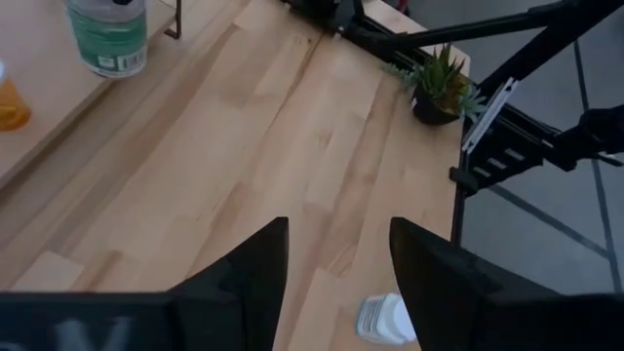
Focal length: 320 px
Operator: What's the depth to the point at (225,144)? (Unit: centimetres) Tell me briefly.
Robot: The depth is 43.5cm.
Operator: What's the depth to the point at (38,97)? (Unit: centimetres) Tell me briefly.
Robot: The depth is 32.9cm.
Operator: What's the depth to the point at (258,233)? (Unit: centimetres) Tell me briefly.
Robot: The depth is 8.9cm.
Operator: What's the depth to the point at (452,274)? (Unit: centimetres) Tell me briefly.
Robot: The depth is 6.8cm.
Operator: What's the depth to the point at (580,205)? (Unit: centimetres) Tell me briefly.
Robot: The depth is 212.5cm.
